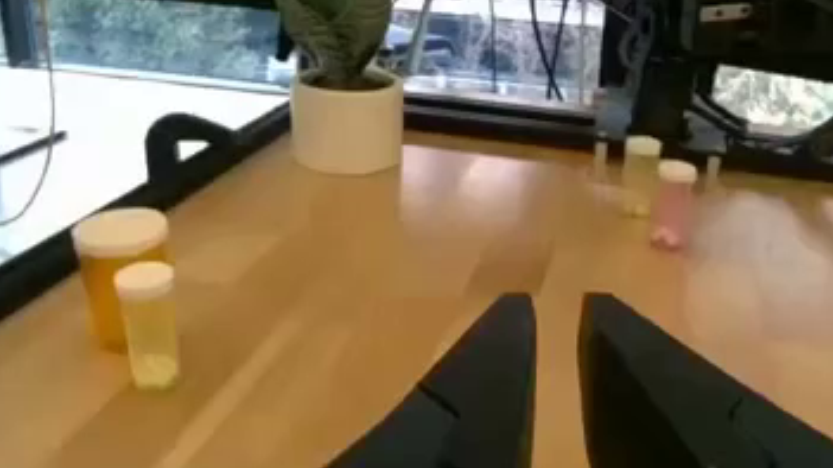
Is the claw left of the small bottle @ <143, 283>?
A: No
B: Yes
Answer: A
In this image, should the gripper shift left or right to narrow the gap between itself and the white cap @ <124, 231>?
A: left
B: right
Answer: A
